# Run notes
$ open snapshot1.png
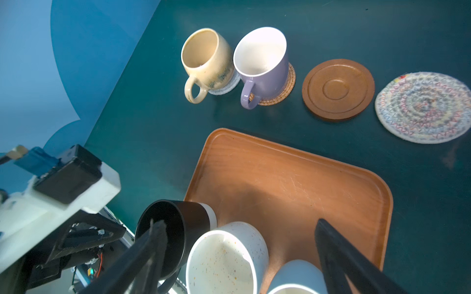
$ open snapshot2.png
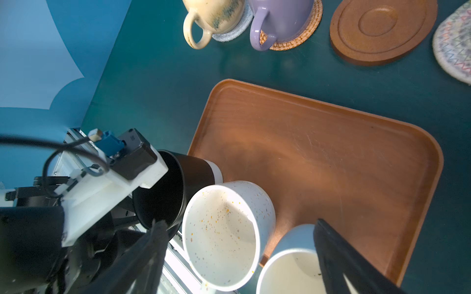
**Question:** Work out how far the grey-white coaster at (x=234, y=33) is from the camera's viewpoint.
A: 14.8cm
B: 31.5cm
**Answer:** B

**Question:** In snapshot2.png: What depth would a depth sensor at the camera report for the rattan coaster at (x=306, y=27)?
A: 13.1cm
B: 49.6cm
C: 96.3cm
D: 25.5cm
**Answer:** D

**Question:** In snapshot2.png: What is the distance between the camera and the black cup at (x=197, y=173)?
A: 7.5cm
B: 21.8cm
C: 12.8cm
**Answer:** B

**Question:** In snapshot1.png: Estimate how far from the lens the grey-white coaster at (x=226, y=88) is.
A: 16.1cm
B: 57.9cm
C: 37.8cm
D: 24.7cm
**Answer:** C

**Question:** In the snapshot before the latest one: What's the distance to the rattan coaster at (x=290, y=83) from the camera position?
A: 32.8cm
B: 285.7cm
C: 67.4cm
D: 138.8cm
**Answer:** A

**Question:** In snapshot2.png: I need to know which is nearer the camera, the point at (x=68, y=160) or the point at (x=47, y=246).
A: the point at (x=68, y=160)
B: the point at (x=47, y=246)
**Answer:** B

